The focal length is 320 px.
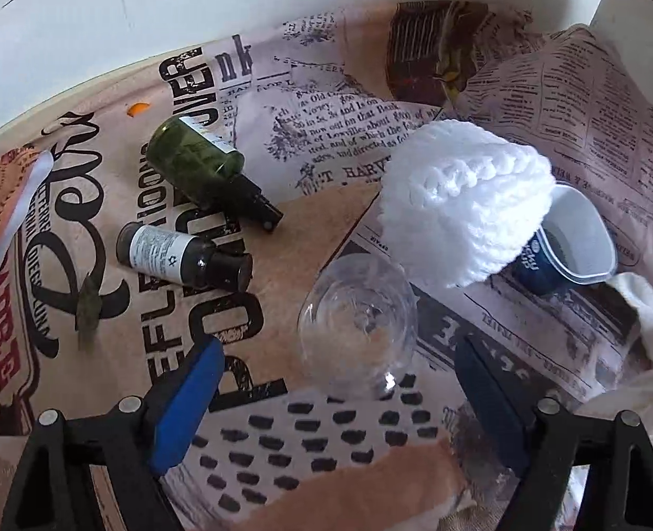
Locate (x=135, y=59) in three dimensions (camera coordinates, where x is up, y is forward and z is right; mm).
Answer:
(183, 210, -176)

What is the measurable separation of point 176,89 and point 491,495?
14.85 inches

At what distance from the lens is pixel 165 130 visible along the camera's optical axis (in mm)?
156

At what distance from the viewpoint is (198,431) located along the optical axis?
0.432 feet

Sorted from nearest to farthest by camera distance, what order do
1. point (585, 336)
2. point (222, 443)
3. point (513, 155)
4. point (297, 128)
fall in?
point (513, 155) → point (222, 443) → point (585, 336) → point (297, 128)

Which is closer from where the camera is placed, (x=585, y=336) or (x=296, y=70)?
(x=585, y=336)

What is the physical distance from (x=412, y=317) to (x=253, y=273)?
0.087 meters

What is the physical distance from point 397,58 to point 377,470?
330 millimetres

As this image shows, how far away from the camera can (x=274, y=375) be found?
0.483 ft

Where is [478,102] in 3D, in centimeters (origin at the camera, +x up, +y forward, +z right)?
(14.0, 23.2, 13.2)

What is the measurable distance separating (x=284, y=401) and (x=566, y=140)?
238 mm

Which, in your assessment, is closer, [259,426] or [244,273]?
[259,426]

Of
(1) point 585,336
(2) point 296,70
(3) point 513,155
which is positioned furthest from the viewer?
(2) point 296,70

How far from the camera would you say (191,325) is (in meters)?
0.156

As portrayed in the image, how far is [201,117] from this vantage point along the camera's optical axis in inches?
9.04

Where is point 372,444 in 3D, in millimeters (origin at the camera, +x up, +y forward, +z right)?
(-84, 133, 21)

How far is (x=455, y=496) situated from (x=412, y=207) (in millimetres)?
139

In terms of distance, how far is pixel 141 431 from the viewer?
65mm

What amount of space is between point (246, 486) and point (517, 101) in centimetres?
30.5

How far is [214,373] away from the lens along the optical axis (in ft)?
0.340

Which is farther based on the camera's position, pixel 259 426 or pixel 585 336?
pixel 585 336

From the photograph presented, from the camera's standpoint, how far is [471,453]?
5.12 inches

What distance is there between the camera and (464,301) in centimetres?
16.7
